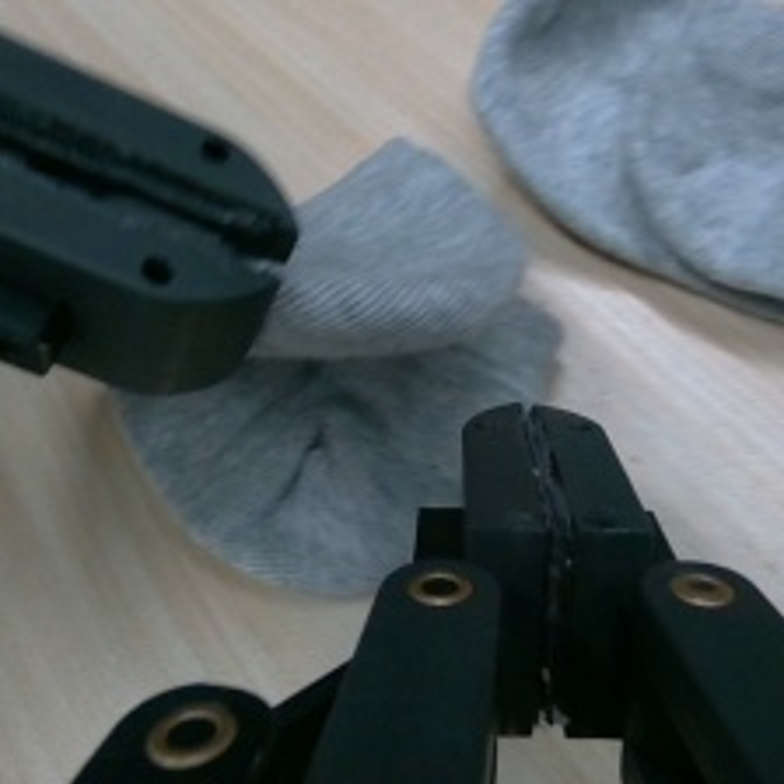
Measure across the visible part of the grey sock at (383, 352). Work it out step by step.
Actual span ≈ 7.5 cm
Edge pixels: (200, 543), (506, 226)
Apparent span = sqrt((506 - 200)^2 + (543 - 226)^2) = 441 px
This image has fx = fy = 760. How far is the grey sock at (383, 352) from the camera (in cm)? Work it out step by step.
Distance = focal length * actual span / apparent span = 760 * 7.5 / 441 = 12.9 cm
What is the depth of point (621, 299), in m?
0.146
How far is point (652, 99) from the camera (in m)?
0.150
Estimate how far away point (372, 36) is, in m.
0.195
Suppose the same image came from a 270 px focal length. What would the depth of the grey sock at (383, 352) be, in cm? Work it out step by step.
Distance = focal length * actual span / apparent span = 270 * 7.5 / 441 = 4.6 cm
